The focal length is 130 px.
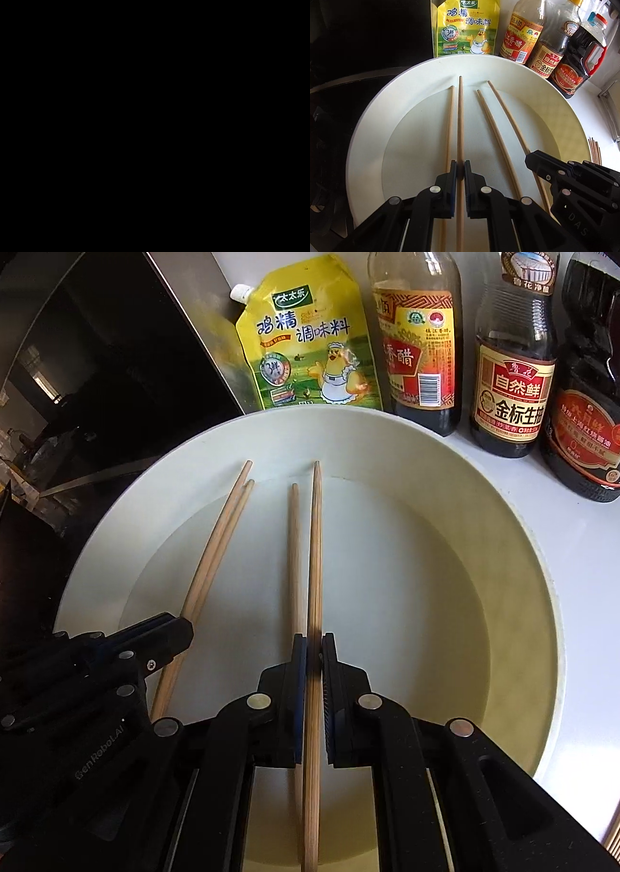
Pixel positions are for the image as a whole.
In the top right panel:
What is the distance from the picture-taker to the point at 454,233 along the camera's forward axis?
0.365ft

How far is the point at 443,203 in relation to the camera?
6.7 centimetres

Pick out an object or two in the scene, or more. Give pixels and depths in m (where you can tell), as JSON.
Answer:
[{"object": "metal rack", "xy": [614, 107]}, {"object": "dark stove", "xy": [332, 73]}, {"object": "wooden chopstick", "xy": [460, 120], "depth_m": 0.157}, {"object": "vinegar bottle", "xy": [522, 30], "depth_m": 0.172}, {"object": "wide white basin", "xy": [363, 124], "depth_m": 0.106}, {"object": "soy sauce bottle", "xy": [554, 45], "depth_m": 0.181}]

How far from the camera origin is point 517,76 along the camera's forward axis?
17.9 cm

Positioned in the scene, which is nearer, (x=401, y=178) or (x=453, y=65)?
(x=401, y=178)

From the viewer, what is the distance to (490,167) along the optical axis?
156 mm

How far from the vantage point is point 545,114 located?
0.190 meters

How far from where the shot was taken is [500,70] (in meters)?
0.178

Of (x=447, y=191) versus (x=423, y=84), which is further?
(x=423, y=84)

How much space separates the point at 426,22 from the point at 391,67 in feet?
0.428

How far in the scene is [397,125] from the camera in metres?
0.164

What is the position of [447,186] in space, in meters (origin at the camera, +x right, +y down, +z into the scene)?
(-0.011, 0.041, 0.082)

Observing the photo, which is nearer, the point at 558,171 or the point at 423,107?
the point at 558,171

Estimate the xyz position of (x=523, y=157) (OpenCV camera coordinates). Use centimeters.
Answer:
(8.1, 4.2, 16.6)

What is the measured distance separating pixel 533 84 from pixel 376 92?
0.283m

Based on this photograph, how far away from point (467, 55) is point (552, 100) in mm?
141

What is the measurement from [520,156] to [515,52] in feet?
0.642

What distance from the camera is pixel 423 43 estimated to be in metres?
0.196
